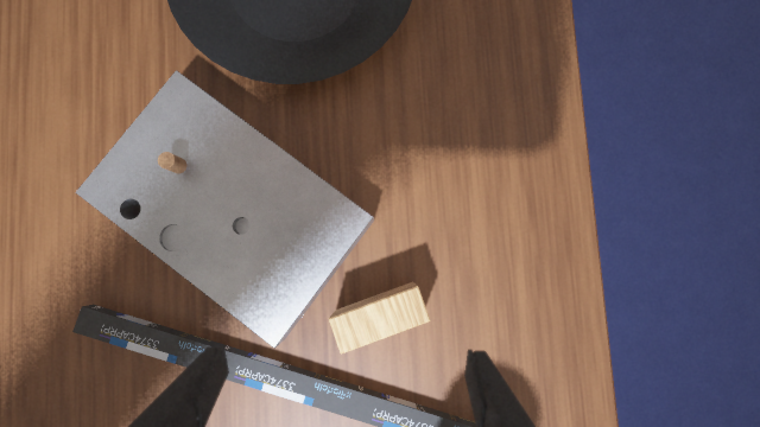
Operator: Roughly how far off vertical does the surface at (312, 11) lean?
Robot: 90 degrees
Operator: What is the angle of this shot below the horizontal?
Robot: 84 degrees
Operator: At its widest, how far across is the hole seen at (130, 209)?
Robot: 0.5 in
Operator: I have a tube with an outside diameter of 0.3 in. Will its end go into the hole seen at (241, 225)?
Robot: Yes
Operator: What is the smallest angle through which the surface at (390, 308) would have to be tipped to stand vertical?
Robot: 90 degrees
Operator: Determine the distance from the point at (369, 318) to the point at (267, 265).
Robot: 2.8 in
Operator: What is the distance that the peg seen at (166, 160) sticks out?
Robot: 0.6 in
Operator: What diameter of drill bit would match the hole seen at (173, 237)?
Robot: 0.7 in
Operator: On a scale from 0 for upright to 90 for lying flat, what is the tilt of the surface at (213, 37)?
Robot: 65 degrees
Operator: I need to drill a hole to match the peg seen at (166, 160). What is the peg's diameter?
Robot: 0.4 in
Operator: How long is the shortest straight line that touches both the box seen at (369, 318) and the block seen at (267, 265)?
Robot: 0.6 in
